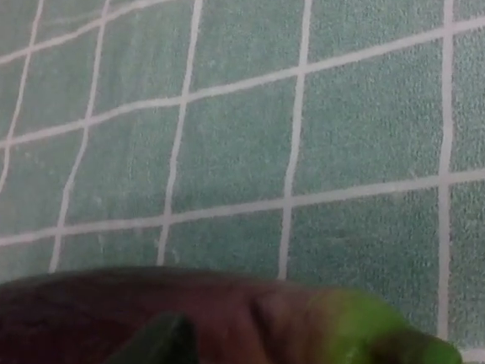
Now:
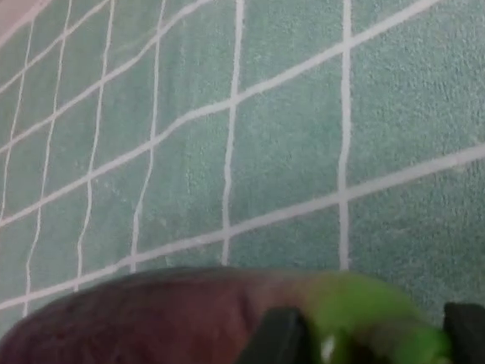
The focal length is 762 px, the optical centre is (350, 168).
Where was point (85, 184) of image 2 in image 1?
[2, 150]
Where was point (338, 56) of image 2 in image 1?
[292, 78]
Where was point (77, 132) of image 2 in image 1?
out of view
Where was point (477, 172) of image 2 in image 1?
[411, 200]
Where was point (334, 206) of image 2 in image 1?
[278, 210]
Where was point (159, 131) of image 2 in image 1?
[97, 112]
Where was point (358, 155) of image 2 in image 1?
[305, 169]
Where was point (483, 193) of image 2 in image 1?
[415, 218]
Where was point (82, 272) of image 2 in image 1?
out of view
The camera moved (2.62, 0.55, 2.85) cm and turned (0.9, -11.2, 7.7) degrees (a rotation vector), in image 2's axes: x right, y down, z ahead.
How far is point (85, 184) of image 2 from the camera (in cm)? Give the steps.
Same point in image 1: (2, 150)
Lens distortion: small
With the camera's turn undone = (2, 150) rotated by (-0.9, 11.2, -7.7) degrees = (170, 197)
Parallax in x = 170 - 85 = 85 px
Pixels from centre = 170 - 350 = -180 px
Depth = (focal length × move right - pixels from centre × move ahead) / parallax = (762 × 2.62 - (-180) × 2.85) / 85 = (1996.44 - (-513)) / 85 = 2509.44 / 85 = 29.5 cm
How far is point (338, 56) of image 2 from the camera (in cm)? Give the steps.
Same point in image 1: (292, 78)
Lens distortion: small
With the camera's turn undone = (292, 78) rotated by (-0.9, 11.2, -7.7) degrees = (430, 88)
Parallax in x = 430 - 338 = 92 px
Pixels from centre = 430 - 350 = 80 px
Depth = (focal length × move right - pixels from centre × move ahead) / parallax = (762 × 2.62 - 80 × 2.85) / 92 = (1996.44 - 228) / 92 = 1768.44 / 92 = 19.2 cm
